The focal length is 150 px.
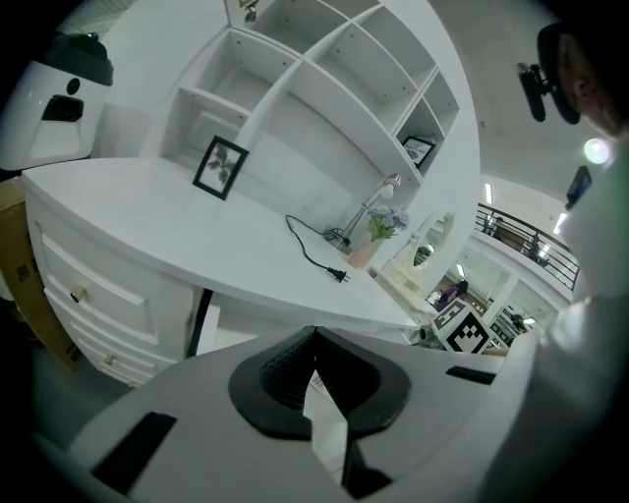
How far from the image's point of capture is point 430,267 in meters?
1.352

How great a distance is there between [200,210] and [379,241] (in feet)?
1.973

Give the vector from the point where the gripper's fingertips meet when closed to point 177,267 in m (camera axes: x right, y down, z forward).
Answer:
(-0.143, -0.039, 0.007)

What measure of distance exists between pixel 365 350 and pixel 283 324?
271 millimetres

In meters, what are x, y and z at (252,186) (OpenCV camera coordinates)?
(-0.272, -0.298, 0.602)

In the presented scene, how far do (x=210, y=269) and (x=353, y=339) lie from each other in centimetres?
15.6

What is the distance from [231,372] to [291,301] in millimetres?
138

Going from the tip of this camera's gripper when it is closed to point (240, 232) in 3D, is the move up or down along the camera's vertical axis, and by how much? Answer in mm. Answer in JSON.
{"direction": "up", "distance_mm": 93}

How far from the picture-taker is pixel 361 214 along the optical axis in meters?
0.690

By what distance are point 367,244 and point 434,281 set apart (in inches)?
68.92

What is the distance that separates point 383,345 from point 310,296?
0.159 m

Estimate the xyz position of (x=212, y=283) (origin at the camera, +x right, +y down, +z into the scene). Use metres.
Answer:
(-0.105, 0.032, 0.137)

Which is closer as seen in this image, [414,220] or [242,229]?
[242,229]

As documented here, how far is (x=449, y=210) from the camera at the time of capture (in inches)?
42.31

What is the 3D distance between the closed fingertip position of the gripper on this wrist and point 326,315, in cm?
11.4

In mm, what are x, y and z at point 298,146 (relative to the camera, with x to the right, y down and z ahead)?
(-67, -475, 580)

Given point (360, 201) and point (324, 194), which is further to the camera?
point (360, 201)

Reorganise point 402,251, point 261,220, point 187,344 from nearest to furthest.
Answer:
point 187,344 < point 261,220 < point 402,251

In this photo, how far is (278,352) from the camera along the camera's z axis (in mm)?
68

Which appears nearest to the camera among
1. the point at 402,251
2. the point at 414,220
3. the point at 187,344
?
the point at 187,344

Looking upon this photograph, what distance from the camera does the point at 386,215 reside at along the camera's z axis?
48.3cm

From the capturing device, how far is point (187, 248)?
0.481 feet

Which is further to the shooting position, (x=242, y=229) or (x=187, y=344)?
(x=242, y=229)

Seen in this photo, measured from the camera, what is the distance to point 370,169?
2.370 feet

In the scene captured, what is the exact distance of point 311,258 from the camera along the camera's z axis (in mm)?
379

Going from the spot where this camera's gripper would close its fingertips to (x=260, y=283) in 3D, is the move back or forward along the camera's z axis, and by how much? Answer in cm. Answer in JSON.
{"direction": "forward", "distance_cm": 7.2}

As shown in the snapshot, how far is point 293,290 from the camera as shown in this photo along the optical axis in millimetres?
212
